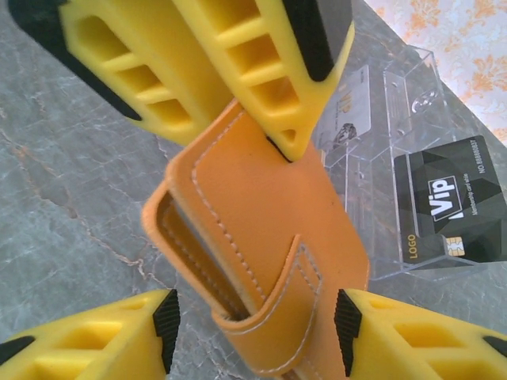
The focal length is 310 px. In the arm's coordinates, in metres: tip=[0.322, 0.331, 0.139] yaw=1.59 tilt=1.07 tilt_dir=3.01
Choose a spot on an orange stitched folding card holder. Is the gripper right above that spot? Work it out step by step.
Orange stitched folding card holder: pixel (261, 237)
Where the gripper would land: (257, 303)
Offset right in the picture: about -0.005 m
Offset up in the picture: about 0.010 m
Picture right, in the arm's axes = (cos(yaw), sin(yaw)) = (cos(1.59), sin(1.59)) = (-0.019, 1.000)
Picture up, in the arm's axes = (-sin(yaw), cos(yaw)) = (-1.000, -0.019)
Move = offset right * picture right + offset up * picture up = -0.005 * (-0.019, 1.000) + 0.010 * (-1.000, -0.019) = (-0.010, -0.005) m
Target = tip + move = (0.322, 0.331) + (-0.010, -0.005) = (0.312, 0.326) m
Length of the move = sqrt((-0.010)^2 + (-0.005)^2) = 0.011 m
Lined up (within 0.02 m)? 0.011 < 0.02, so yes
